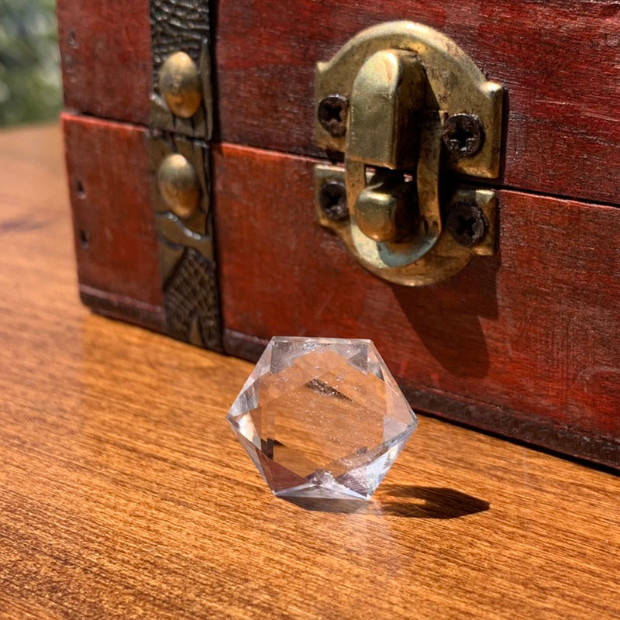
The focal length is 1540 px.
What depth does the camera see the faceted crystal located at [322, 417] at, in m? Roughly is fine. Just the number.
0.21

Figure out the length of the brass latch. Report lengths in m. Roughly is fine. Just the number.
0.04

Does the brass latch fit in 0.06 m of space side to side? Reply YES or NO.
YES

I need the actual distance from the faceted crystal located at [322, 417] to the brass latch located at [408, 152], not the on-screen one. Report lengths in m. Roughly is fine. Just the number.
0.04

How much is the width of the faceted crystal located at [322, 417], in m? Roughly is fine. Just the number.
0.02

